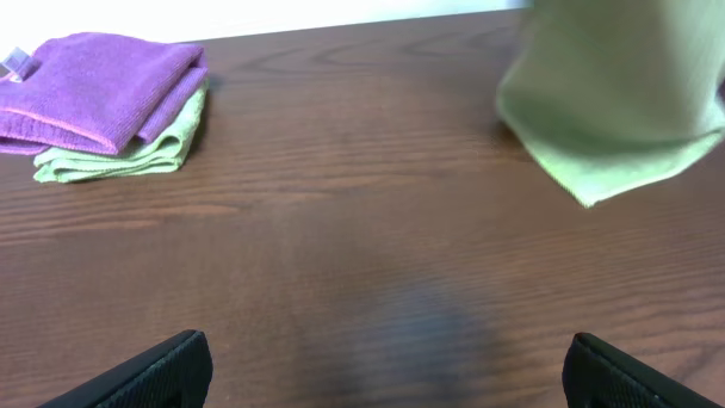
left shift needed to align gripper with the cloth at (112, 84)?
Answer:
Yes.
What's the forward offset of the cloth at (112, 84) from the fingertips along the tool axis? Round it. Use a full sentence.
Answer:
Moving straight along its axis, the tool tip reaches the level of the cloth at (112, 84) after 0.28 m.
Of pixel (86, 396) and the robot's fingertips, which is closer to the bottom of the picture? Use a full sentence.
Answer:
Pixel (86, 396) is closer to the bottom edge than the robot's fingertips.
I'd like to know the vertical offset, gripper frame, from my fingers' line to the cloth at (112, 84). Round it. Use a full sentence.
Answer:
Measured in the wrist cam image, the cloth at (112, 84)'s vertical distance from the end effector's aim line is 0.03 m up.
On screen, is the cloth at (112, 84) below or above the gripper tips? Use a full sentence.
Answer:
The cloth at (112, 84) appears above the gripper tips in the photo.
